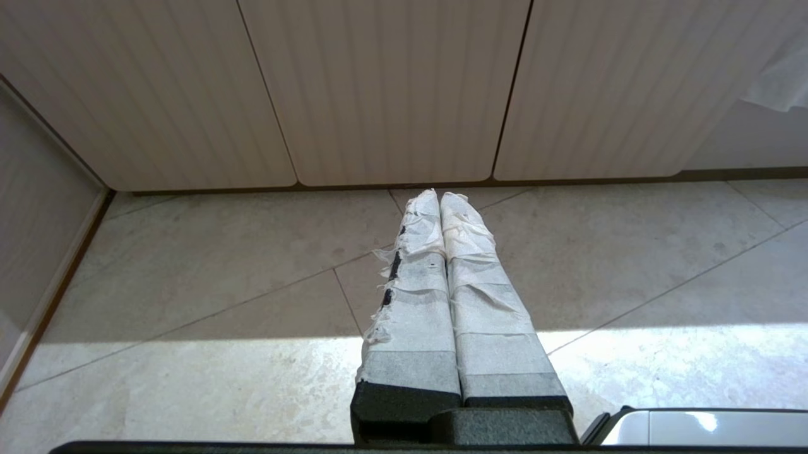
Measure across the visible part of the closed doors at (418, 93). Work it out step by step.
Real size ≈ 41.9 cm
Edges: (269, 93), (507, 93)
Apparent size = 507 − 269 = 238 px
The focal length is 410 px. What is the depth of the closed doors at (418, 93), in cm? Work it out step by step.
Depth = focal length × real size ÷ apparent size = 410 × 41.9 ÷ 238 = 72.2 cm
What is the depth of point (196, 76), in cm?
67.9
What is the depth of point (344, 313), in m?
0.81
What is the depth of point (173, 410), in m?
0.70
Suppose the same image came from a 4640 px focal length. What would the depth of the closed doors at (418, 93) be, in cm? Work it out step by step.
Depth = focal length × real size ÷ apparent size = 4640 × 41.9 ÷ 238 = 816.9 cm
